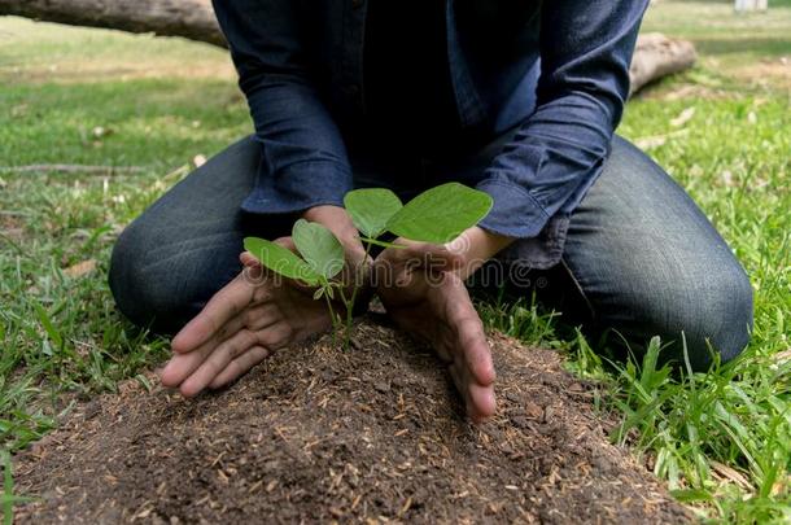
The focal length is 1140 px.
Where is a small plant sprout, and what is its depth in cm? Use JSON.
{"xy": [371, 224], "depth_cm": 94.1}
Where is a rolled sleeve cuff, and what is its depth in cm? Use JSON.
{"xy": [298, 188], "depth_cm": 113.4}
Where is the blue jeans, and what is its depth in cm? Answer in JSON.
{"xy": [591, 283], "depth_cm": 113.6}
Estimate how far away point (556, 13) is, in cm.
113.4
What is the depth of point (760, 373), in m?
1.071
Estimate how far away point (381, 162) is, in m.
1.281
